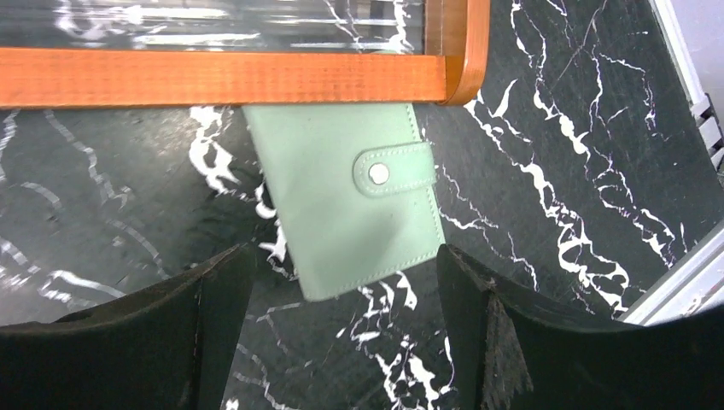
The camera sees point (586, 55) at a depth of twenty-one centimetres.
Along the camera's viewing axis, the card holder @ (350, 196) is seventeen centimetres out.
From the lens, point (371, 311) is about twenty-one centimetres away.
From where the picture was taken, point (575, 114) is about twenty-two centimetres away.
